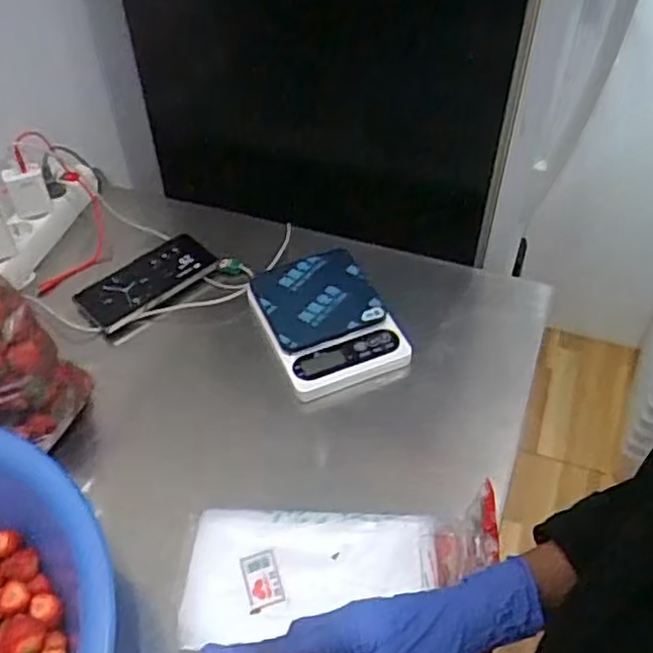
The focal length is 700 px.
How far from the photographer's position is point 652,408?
4.476ft

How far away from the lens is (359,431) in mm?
785

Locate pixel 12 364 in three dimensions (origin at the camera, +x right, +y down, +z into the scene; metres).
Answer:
(-0.287, 0.035, 0.636)

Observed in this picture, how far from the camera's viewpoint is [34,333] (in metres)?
0.651

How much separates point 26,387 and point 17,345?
1.57 inches

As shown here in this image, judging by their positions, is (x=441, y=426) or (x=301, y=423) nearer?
(x=301, y=423)

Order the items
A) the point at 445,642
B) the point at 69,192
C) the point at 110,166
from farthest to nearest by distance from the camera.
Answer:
the point at 110,166 > the point at 69,192 > the point at 445,642

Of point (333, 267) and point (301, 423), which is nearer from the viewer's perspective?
point (301, 423)

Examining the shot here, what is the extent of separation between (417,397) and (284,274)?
21.4cm

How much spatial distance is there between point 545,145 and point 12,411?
0.649 metres

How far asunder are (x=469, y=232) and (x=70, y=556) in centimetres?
61.4

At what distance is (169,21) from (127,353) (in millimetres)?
374

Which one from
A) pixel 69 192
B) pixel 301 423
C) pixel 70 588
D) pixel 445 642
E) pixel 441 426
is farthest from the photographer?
pixel 69 192

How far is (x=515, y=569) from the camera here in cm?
42.1

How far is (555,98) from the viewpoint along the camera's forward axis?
782 millimetres

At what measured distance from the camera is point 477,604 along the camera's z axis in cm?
40.0

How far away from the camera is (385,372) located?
2.517ft

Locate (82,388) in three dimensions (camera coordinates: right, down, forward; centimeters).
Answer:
(-25.1, 6.4, 71.6)

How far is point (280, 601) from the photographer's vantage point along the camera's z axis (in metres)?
0.585

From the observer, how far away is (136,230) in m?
0.924

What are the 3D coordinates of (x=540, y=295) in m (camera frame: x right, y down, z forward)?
(0.272, -0.039, 0.885)

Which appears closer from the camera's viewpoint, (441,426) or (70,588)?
(70,588)

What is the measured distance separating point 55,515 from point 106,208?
1.502 feet
